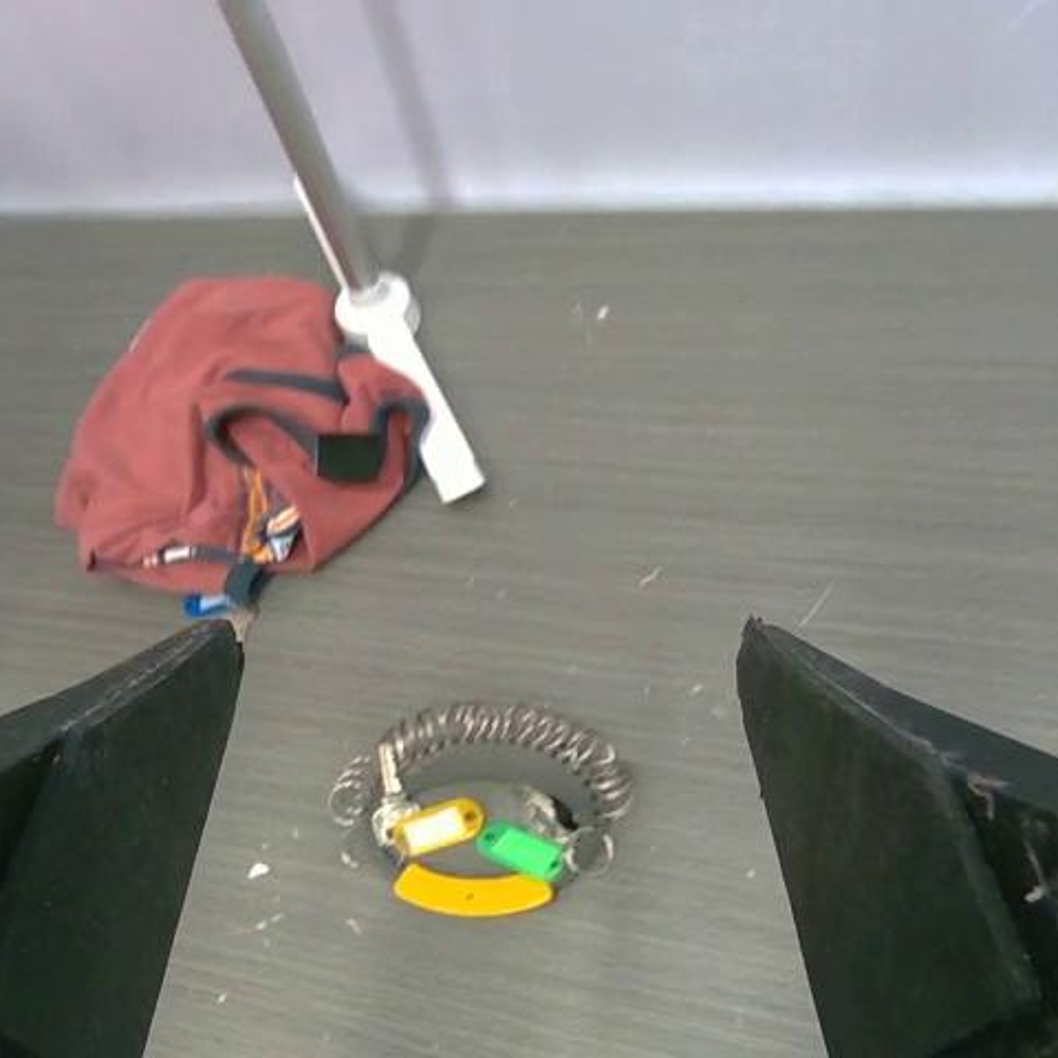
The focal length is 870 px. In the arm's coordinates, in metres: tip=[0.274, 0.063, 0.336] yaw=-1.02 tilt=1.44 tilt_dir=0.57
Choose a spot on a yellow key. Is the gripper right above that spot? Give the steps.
Yellow key: at (472, 898)
Going straight down, the gripper lands at: (626, 927)
Gap right in the image: about -0.074 m
Gap up in the image: about 0.015 m
Image right, in the arm's axes = (cos(yaw), sin(yaw)) = (cos(-1.02), sin(-1.02)) = (0.523, -0.852)
Image up, in the arm's axes = (-sin(yaw), cos(yaw)) = (0.852, 0.523)
Move = gap right * image right + gap up * image up = -0.074 * (0.523, -0.852) + 0.015 * (0.852, 0.523) = (-0.026, 0.071) m
Target = tip + move = (0.274, 0.063) + (-0.026, 0.071) = (0.248, 0.134) m
Distance to move = sqrt((-0.026)^2 + 0.071^2) = 0.076 m
Lined up (within 0.02 m)? 0.076 >= 0.02, so no
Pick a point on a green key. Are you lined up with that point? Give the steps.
Green key: at (501, 843)
Going straight down, the gripper lands at: (626, 927)
Gap right in the image: about -0.059 m
Gap up in the image: about 0.041 m
Image right, in the arm's axes = (cos(yaw), sin(yaw)) = (cos(-1.02), sin(-1.02)) = (0.523, -0.852)
Image up, in the arm's axes = (-sin(yaw), cos(yaw)) = (0.852, 0.523)
Move = gap right * image right + gap up * image up = -0.059 * (0.523, -0.852) + 0.041 * (0.852, 0.523) = (0.004, 0.072) m
Target = tip + move = (0.274, 0.063) + (0.004, 0.072) = (0.278, 0.135) m
Distance to move = sqrt(0.004^2 + 0.072^2) = 0.072 m
Lined up (within 0.02 m)? 0.072 >= 0.02, so no
